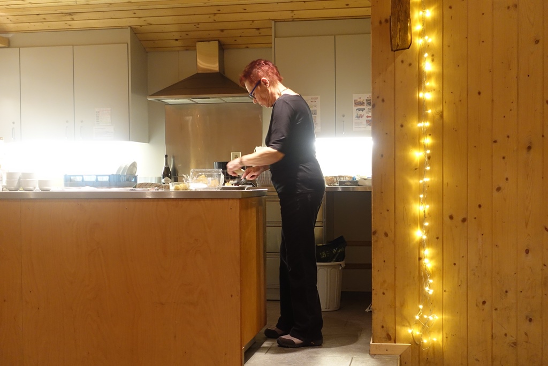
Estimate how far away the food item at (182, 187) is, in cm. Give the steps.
Endpoints: (173, 186), (189, 186)
Actual size ≈ 8.9 cm
Size in the image = 189 - 173 = 16 px
Focal length ≈ 730 px
Distance = focal length * actual size / size in the image = 730 * 8.9 / 16 = 406.1 cm
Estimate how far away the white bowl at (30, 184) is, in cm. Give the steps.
Endpoints: (20, 184), (37, 184)
Actual size ≈ 9.7 cm
Size in the image = 37 - 20 = 17 px
Distance = focal length * actual size / size in the image = 730 * 9.7 / 17 = 416.5 cm
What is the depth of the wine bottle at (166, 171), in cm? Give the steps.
Endpoints: (166, 154), (166, 184)
Actual size ≈ 26.8 cm
Size in the image = 184 - 154 = 30 px
Distance = focal length * actual size / size in the image = 730 * 26.8 / 30 = 652.1 cm
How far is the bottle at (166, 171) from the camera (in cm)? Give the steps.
Endpoints: (167, 154), (164, 184)
Actual size ≈ 26.4 cm
Size in the image = sqrt((167 - 164)^2 + (184 - 154)^2) = 30 px
Distance = focal length * actual size / size in the image = 730 * 26.4 / 30 = 642.4 cm
